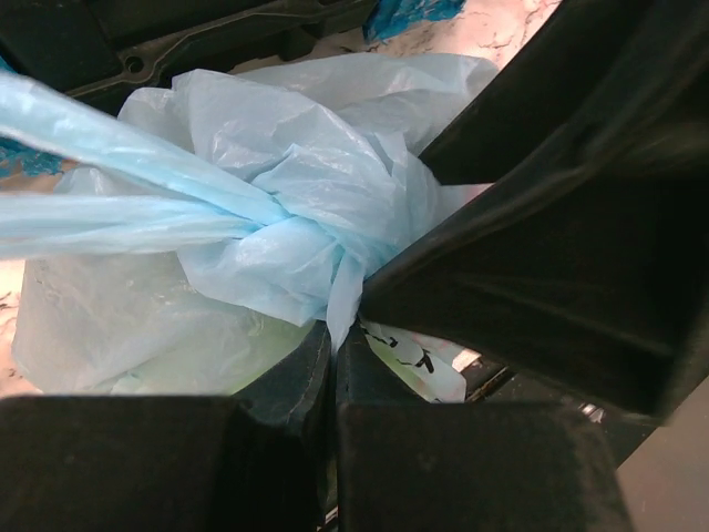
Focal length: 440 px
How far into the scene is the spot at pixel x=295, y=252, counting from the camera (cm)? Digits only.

12.4

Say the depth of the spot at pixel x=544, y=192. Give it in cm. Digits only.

7.5

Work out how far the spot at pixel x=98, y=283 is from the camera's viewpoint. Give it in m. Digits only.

0.156

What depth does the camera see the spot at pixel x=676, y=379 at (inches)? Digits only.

3.4

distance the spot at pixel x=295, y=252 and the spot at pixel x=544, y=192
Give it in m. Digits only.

0.071

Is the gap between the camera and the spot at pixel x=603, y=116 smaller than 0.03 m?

no

